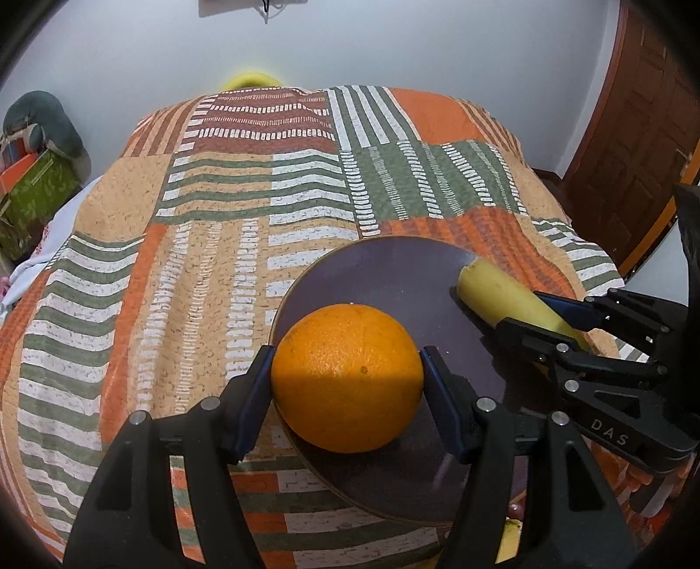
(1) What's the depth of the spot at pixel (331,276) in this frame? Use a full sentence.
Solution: The estimated depth of the spot at pixel (331,276) from the camera is 6.8 inches.
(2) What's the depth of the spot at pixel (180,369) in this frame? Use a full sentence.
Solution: The estimated depth of the spot at pixel (180,369) from the camera is 5.2 inches.
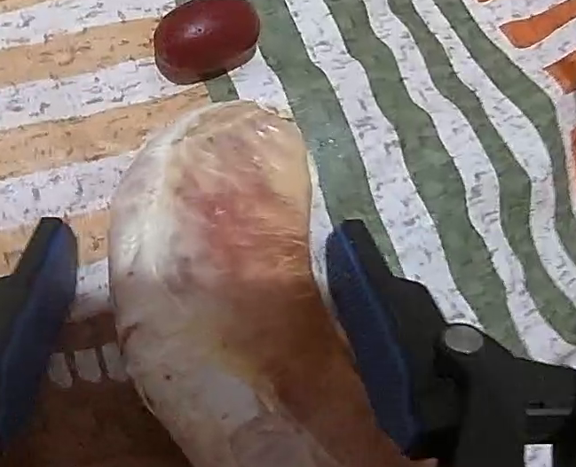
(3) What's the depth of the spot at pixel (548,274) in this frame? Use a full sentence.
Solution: The estimated depth of the spot at pixel (548,274) from the camera is 5.7 inches.
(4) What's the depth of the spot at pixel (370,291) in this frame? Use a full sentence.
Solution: The estimated depth of the spot at pixel (370,291) from the camera is 3.8 inches.
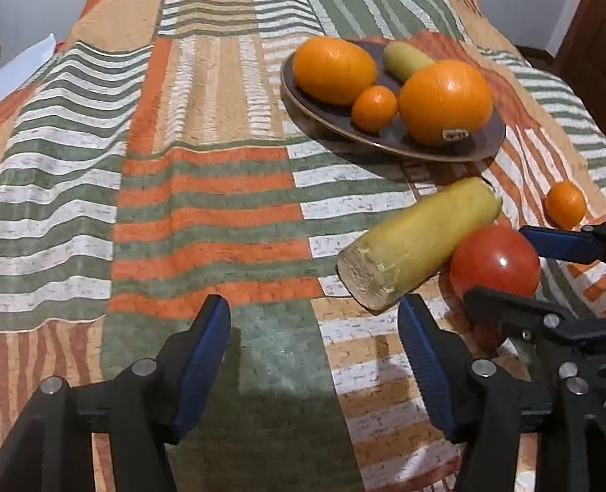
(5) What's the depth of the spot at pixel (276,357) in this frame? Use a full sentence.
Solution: The estimated depth of the spot at pixel (276,357) from the camera is 5.9 inches.
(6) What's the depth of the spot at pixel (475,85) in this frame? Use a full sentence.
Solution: The estimated depth of the spot at pixel (475,85) from the camera is 7.1 inches.
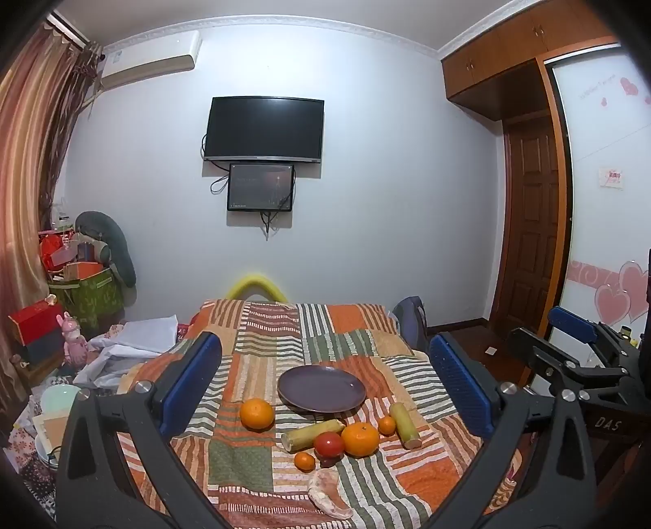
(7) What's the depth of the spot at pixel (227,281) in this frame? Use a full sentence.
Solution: The estimated depth of the spot at pixel (227,281) from the camera is 60.3 inches.
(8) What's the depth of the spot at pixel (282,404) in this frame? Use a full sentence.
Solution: The estimated depth of the spot at pixel (282,404) from the camera is 17.7 inches.
